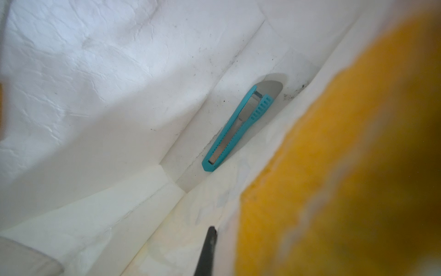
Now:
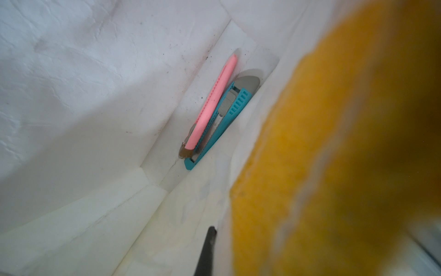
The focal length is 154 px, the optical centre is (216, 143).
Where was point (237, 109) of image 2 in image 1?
[259, 114]
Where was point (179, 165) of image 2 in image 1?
[196, 165]
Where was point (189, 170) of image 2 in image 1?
[206, 171]
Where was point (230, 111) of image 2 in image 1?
[252, 116]
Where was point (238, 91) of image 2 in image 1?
[261, 96]
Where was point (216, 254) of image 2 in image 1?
on the gripper
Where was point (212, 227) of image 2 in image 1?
on the gripper
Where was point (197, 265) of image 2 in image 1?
on the gripper
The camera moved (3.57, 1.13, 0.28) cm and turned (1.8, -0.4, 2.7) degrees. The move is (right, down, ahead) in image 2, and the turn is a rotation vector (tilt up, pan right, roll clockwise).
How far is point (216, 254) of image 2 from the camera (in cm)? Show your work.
Same point in image 1: it moves with the camera, so can't triangulate
Depth ≈ 7.2 cm
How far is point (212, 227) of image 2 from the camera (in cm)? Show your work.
Same point in image 1: it moves with the camera, so can't triangulate
Depth ≈ 9.1 cm
